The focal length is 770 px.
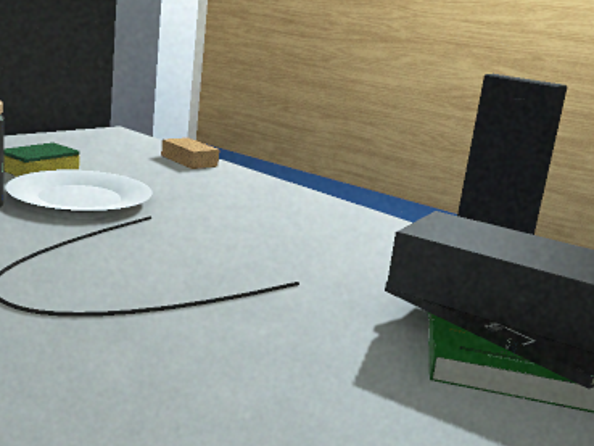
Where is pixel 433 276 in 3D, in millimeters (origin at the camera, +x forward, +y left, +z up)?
(714, -120, -47)

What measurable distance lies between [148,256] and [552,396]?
16.45 inches

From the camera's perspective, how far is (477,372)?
64.0cm

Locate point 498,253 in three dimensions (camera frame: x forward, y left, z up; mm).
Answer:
(697, -171, -26)

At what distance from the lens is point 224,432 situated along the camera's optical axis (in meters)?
0.529

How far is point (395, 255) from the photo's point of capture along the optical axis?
728 mm

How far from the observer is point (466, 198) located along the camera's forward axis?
2.202 meters

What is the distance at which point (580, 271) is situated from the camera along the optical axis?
0.678m

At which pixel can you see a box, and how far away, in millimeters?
(540, 285), 670 millimeters

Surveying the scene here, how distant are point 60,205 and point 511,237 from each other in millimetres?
535

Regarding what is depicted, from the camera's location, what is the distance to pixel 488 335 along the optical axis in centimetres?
68.0

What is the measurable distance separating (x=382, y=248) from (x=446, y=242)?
0.246 metres

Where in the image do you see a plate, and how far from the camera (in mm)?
[79,190], 1018 mm

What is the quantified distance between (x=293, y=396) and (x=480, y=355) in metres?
0.165

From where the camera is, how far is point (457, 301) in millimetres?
708

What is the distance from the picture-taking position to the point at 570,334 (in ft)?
2.186
